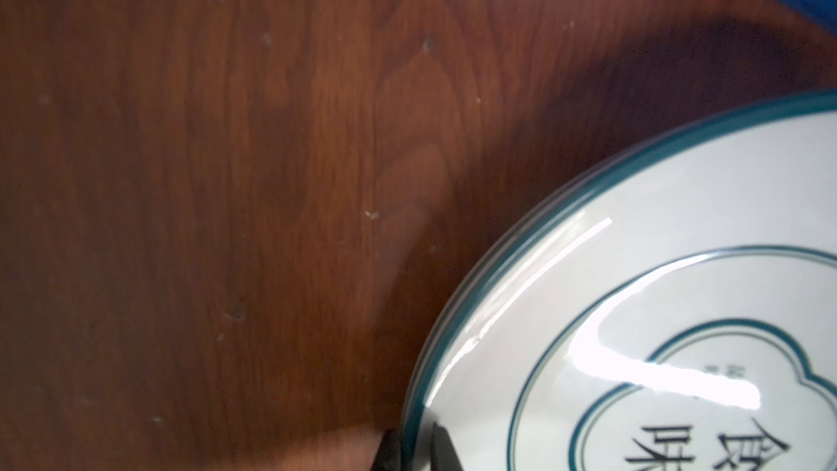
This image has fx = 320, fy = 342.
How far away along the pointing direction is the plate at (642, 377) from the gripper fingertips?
12 millimeters
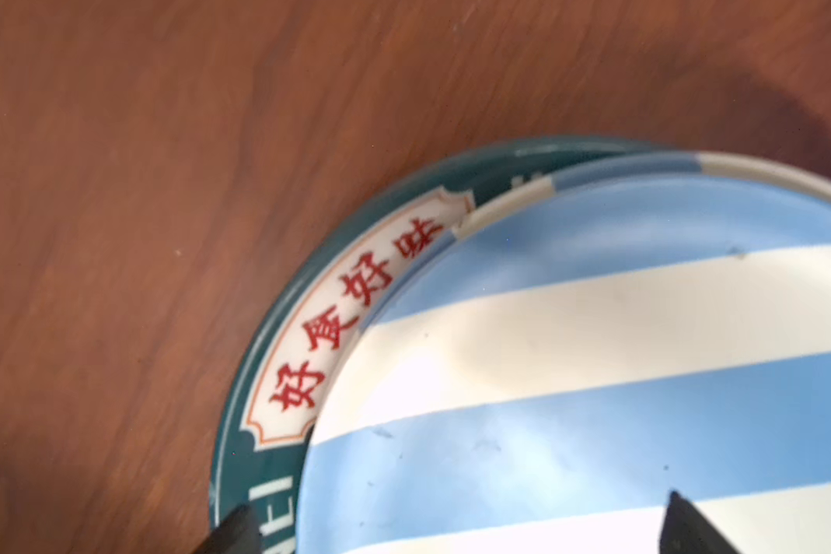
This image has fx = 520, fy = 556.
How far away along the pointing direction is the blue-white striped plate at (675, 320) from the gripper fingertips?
55 millimeters
